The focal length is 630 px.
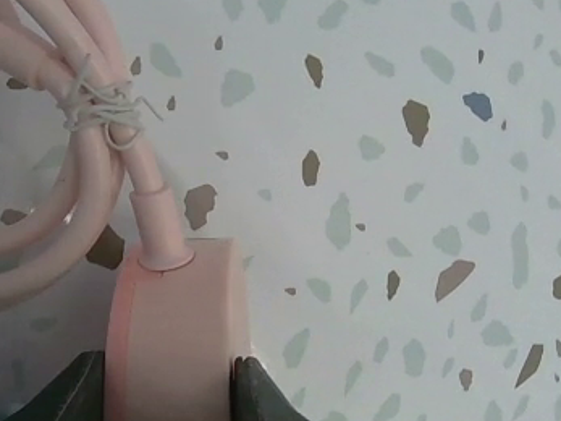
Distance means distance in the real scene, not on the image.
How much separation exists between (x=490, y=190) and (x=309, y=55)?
115 millimetres

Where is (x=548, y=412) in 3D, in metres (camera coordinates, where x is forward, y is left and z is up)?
(0.340, -0.140, -0.106)

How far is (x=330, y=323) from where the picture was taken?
26.2 centimetres

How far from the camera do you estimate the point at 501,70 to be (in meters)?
0.311

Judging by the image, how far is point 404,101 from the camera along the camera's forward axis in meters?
0.280

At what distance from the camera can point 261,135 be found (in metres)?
0.242

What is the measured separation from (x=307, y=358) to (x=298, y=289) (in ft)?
0.097

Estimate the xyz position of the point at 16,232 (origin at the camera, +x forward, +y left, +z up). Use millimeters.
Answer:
(162, 70, -6)

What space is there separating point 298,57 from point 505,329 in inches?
6.70

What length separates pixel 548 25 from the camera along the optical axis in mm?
327

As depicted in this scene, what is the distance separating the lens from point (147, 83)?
0.218 metres

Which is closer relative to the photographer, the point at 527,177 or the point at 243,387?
the point at 243,387

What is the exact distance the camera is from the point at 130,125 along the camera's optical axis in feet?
0.418

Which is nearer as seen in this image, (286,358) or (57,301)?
(57,301)

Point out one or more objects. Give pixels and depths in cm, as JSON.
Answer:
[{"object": "pink round adapter", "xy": [175, 323], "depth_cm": 13.0}]

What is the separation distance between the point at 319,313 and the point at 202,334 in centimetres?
13.4

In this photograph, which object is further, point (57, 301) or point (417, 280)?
point (417, 280)

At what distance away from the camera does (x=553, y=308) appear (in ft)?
1.108
